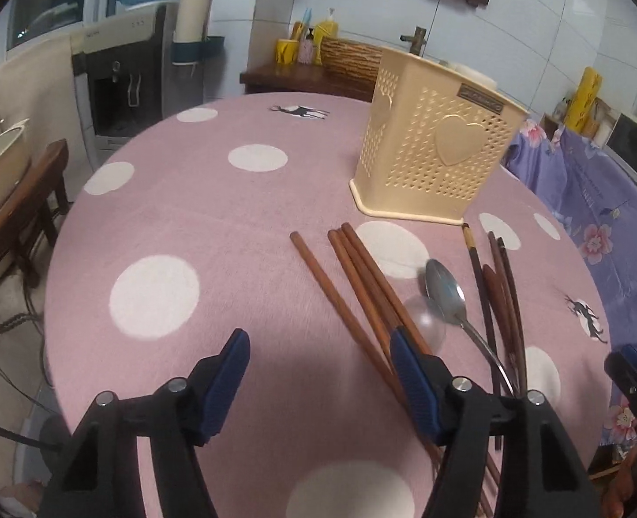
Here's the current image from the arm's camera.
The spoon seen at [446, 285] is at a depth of 190 mm.
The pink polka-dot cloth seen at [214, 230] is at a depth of 210 mm.
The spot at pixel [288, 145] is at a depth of 333 mm.
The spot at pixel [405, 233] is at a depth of 249 mm.
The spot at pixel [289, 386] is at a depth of 141 mm.
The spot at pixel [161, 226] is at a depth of 203 mm.
